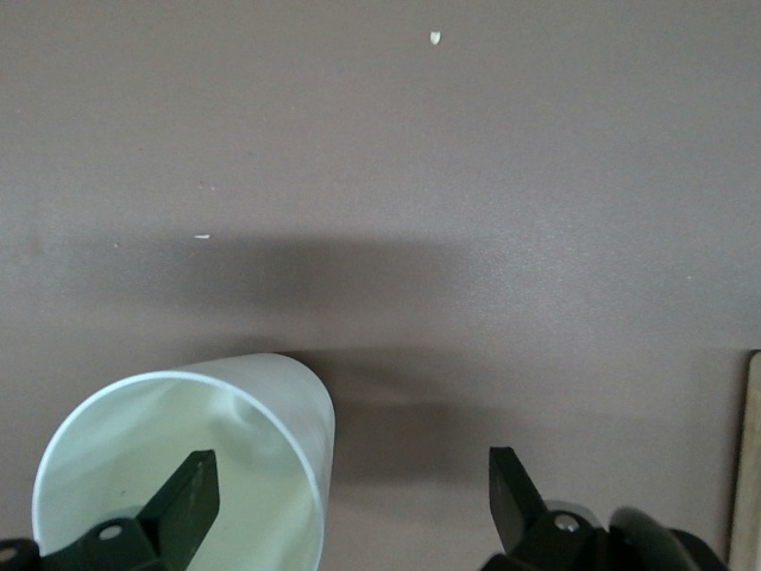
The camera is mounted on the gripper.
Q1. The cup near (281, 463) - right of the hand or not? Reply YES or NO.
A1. NO

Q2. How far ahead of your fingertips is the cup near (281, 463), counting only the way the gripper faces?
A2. 1.2 inches

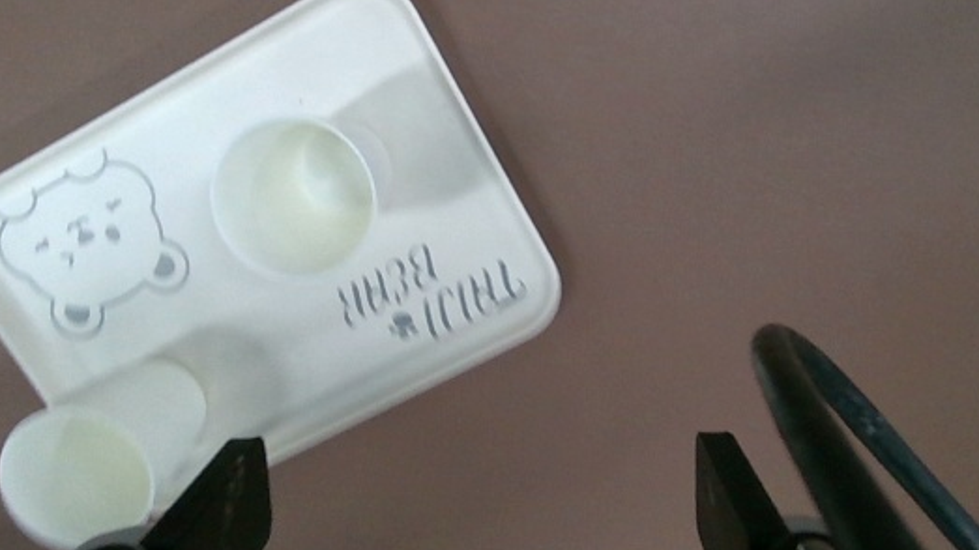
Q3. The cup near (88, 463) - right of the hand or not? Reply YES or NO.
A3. NO

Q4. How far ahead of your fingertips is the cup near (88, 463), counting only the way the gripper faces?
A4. 7.2 inches

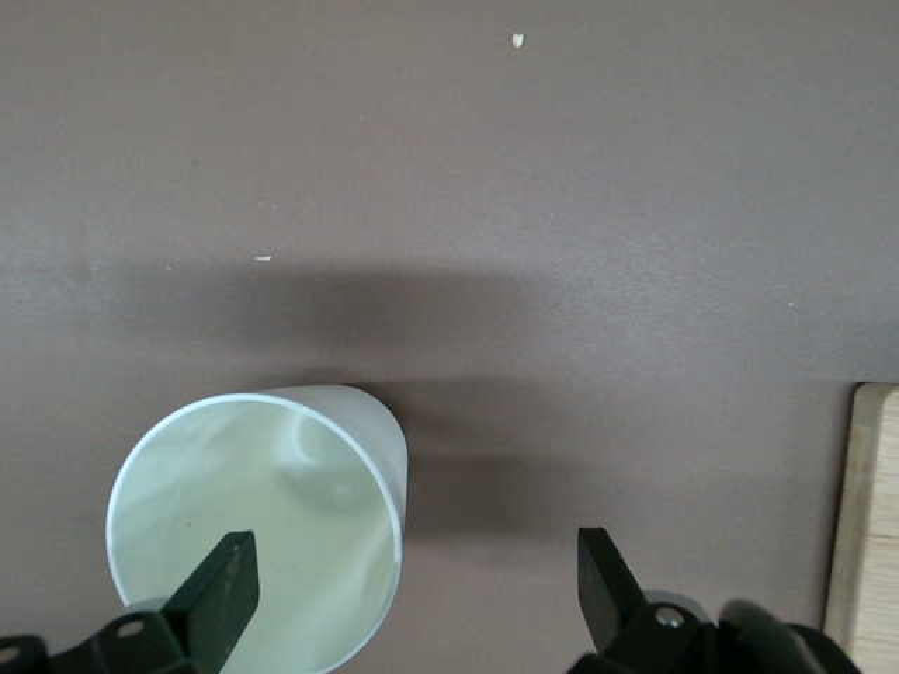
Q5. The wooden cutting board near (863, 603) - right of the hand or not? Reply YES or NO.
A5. YES

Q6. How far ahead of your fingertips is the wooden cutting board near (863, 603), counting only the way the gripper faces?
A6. 0.9 inches

